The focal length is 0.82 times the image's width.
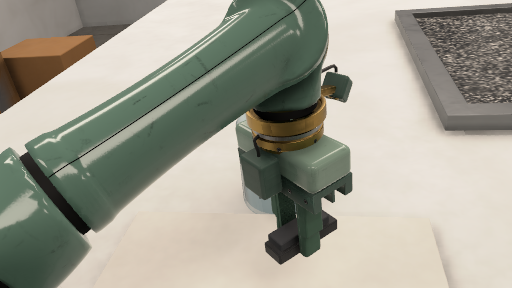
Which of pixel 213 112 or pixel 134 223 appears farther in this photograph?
pixel 134 223

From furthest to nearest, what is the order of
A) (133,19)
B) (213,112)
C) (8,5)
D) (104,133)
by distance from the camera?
(133,19) → (8,5) → (213,112) → (104,133)

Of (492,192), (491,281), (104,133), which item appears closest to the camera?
(104,133)

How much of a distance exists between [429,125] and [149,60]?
93.0cm

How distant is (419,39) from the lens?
1210 mm

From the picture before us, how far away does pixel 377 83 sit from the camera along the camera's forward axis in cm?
106.2

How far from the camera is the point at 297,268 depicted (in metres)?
0.551

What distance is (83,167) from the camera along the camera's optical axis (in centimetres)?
23.9

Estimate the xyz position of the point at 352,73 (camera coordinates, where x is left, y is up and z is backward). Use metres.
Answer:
(-0.259, 0.189, -1.135)

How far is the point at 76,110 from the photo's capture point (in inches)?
43.65

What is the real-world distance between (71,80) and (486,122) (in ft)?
3.762

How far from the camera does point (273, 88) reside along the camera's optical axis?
30.9 cm

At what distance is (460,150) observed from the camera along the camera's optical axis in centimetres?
76.9

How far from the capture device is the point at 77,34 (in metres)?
5.513

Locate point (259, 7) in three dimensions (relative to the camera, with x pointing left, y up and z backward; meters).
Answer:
(-0.003, 0.098, -0.303)

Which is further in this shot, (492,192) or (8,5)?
(8,5)

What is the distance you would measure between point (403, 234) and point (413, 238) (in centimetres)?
1.4

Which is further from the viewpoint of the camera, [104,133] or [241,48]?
[241,48]

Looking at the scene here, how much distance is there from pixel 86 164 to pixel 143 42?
57.58 inches

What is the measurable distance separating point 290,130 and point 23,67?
10.686ft

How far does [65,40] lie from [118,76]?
91.59 inches

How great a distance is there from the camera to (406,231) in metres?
0.589

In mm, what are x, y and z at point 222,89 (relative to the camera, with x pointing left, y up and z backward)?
(22, 36, -280)
